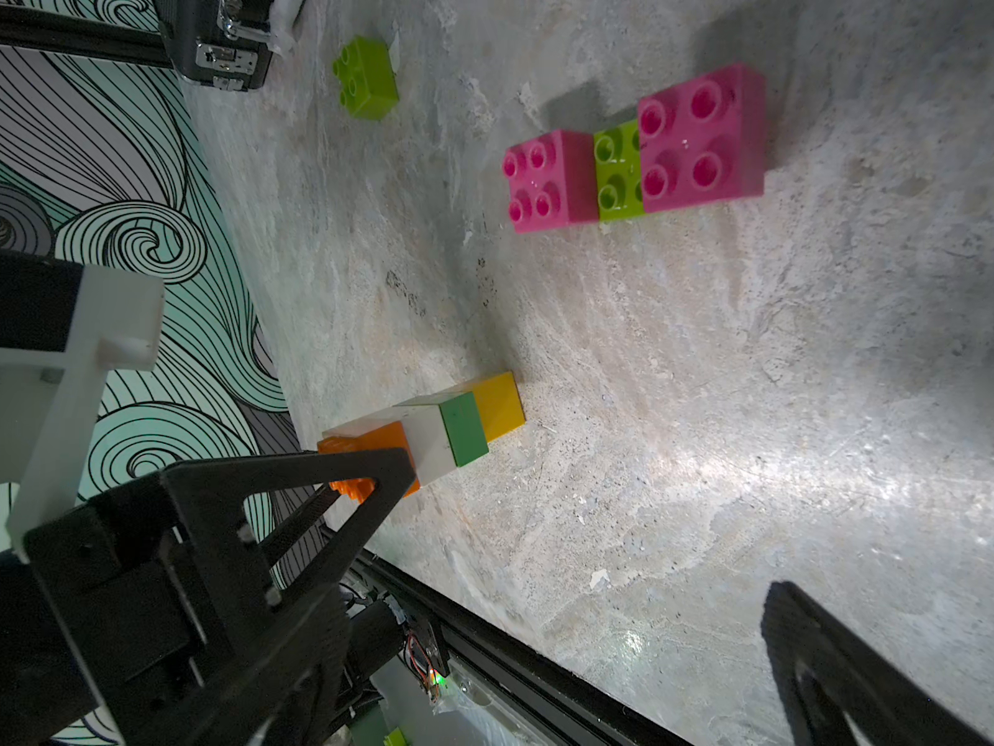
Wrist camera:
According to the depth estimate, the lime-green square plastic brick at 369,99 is 0.25 m from the camera.
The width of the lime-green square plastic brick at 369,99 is 0.03 m.
